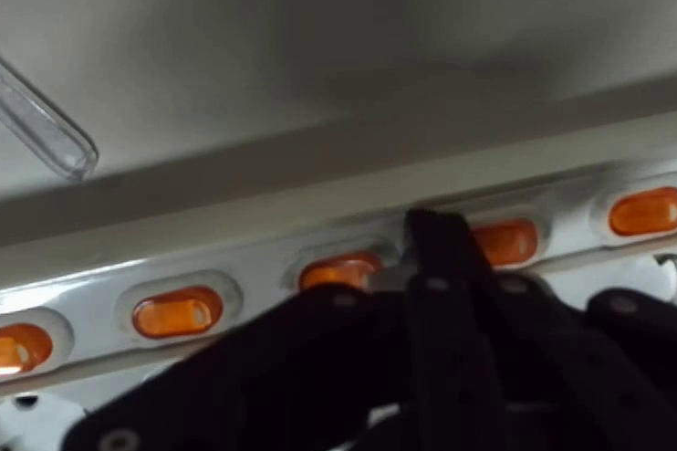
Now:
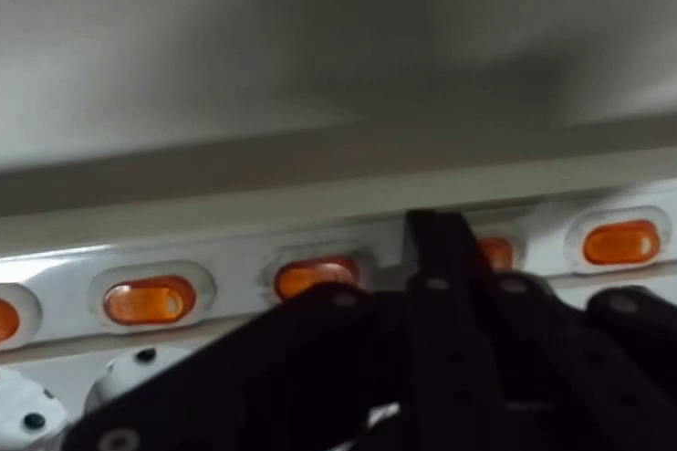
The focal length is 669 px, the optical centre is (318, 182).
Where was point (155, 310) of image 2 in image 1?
moved
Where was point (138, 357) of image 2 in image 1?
hidden
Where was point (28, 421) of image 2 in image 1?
hidden
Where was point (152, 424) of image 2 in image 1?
on the gripper
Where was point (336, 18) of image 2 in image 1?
[422, 22]
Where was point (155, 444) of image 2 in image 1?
on the gripper
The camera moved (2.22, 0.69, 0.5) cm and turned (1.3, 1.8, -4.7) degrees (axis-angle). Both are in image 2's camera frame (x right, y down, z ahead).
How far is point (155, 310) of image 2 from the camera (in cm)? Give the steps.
Match in image 1: it moved, so can't triangulate
Depth by eye: about 16.4 cm
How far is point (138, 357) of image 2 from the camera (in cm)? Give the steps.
Match in image 1: hidden, so can't triangulate
Depth by eye: about 16.9 cm
